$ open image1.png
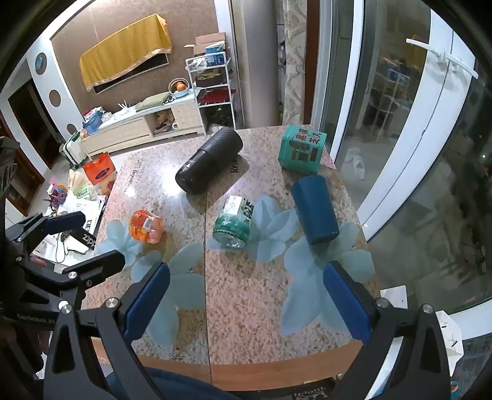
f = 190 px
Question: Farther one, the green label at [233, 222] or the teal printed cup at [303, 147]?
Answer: the teal printed cup

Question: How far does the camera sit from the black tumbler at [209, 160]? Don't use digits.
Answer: forty centimetres

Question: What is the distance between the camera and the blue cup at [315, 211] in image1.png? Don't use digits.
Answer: thirty-two centimetres

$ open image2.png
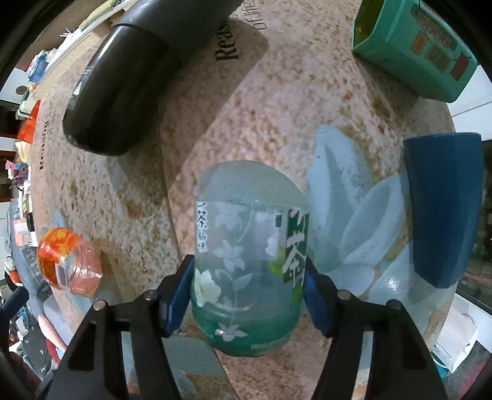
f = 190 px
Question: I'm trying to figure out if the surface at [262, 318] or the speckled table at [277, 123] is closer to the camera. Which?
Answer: the surface at [262, 318]

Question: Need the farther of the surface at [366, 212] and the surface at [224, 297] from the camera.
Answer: the surface at [366, 212]

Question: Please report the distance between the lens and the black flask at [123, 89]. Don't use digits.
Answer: eight centimetres

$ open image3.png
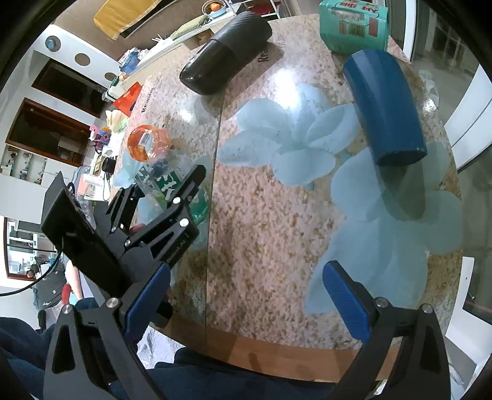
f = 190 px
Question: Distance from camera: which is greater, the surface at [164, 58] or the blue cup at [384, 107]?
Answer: the surface at [164, 58]

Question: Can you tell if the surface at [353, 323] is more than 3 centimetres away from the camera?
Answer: yes

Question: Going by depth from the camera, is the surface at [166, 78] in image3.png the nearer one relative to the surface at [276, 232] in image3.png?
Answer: no

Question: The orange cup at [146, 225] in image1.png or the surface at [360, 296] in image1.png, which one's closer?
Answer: the surface at [360, 296] in image1.png

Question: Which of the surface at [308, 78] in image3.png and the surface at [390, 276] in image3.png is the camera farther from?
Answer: the surface at [308, 78] in image3.png

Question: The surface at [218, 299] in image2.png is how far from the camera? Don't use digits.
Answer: eight centimetres

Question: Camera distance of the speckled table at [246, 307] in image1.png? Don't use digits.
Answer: twenty-nine centimetres

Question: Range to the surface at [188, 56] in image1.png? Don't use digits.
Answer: one hundred thirty-two centimetres

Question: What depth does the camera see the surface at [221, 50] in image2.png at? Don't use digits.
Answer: twelve centimetres

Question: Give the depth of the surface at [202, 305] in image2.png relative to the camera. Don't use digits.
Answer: eight centimetres

